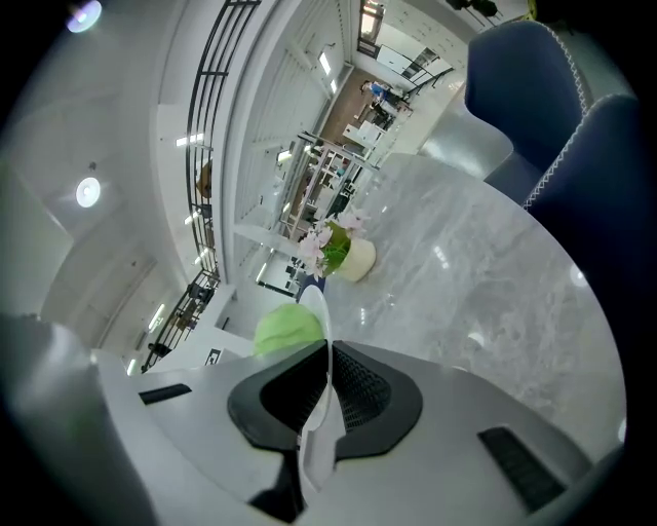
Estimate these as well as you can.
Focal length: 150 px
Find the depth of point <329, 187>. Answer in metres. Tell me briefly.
Estimated at 2.30 m.
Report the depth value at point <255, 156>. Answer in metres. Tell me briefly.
Approximately 2.72 m.
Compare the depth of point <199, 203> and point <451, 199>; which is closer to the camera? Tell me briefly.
Point <451, 199>, by the look of it.
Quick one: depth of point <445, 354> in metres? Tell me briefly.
About 0.13 m from the camera.
